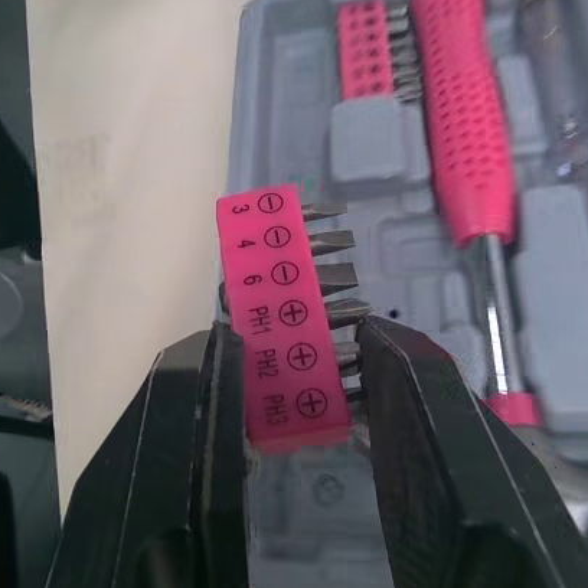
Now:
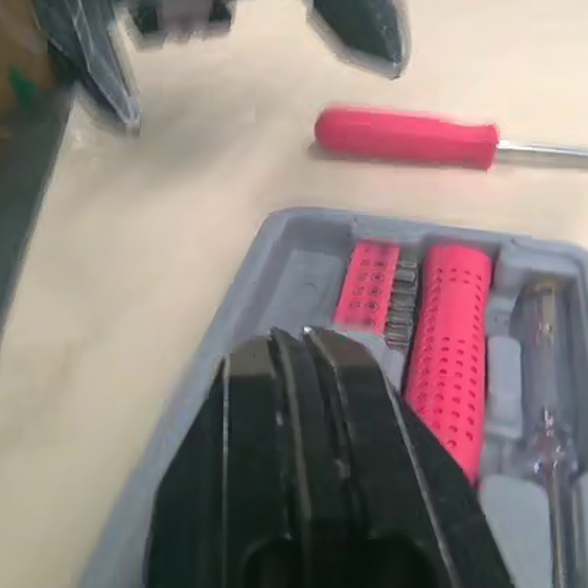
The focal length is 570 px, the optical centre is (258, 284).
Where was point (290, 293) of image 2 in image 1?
[289, 83]
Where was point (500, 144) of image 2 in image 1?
out of view
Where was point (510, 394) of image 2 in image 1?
[528, 110]
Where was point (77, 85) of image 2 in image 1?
out of view
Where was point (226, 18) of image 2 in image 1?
out of view
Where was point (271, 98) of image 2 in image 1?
out of view
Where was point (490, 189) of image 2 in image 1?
out of view
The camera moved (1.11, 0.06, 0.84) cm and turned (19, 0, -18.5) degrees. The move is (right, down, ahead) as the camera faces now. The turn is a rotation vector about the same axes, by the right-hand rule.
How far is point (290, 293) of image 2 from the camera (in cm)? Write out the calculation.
Same point in image 1: (289, 83)
Lens distortion: small
With the camera's turn undone = (289, 83) rotated by (-19, 0, 18.5) degrees = (317, 296)
Shift in x = 317 − 290 = 27 px
Pixels from centre = 317 − 258 = 59 px
Depth = (focal length × move right − pixels from centre × move ahead) ÷ shift = (570 × 1.11 − 59 × 0.84) ÷ 27 = (632.7 − 49.56) ÷ 27 = 583.14 ÷ 27 = 21.6 cm
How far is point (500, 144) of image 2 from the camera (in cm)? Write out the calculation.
Same point in image 1: out of view, so can't triangulate
Estimated depth ≈ 28.9 cm
